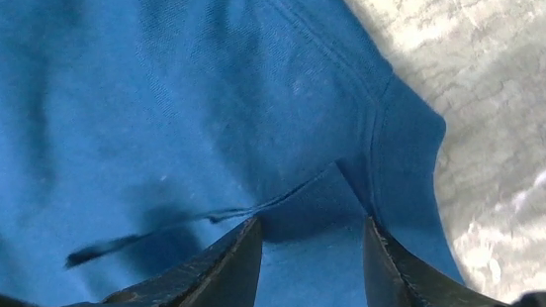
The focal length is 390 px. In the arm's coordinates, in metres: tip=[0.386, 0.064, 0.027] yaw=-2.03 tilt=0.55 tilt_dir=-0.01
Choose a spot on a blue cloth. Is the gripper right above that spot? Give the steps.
Blue cloth: pixel (183, 81)
Going straight down, the gripper lands at: (317, 217)
Error right in the picture ≈ -0.049 m
Error up in the picture ≈ 0.053 m
Picture right, in the arm's axes = (cos(yaw), sin(yaw)) = (cos(-2.03), sin(-2.03)) = (-0.443, -0.896)
Picture up, in the arm's axes = (-sin(yaw), cos(yaw)) = (0.896, -0.443)
Move = error right × picture right + error up × picture up = -0.049 × (-0.443, -0.896) + 0.053 × (0.896, -0.443) = (0.069, 0.020) m
New position = tip + move = (0.386, 0.064) + (0.069, 0.020) = (0.455, 0.084) m
Distance to move = √(0.069² + 0.020²) = 0.072 m
Lined up (within 0.02 m)? 0.072 ≥ 0.02, so no
